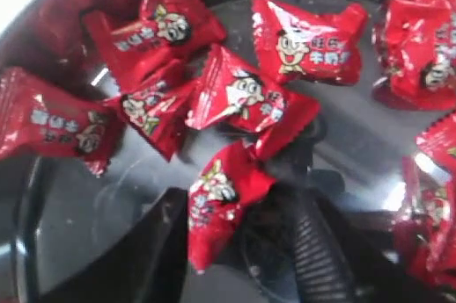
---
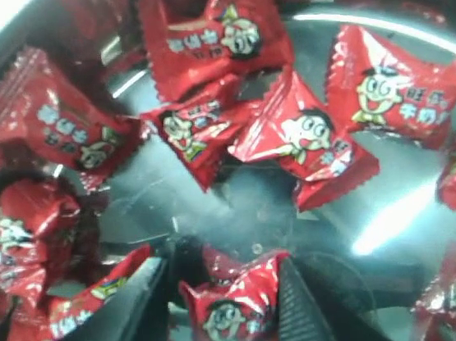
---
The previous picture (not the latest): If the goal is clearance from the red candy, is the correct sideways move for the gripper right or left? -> Right
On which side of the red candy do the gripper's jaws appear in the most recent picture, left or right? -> Left
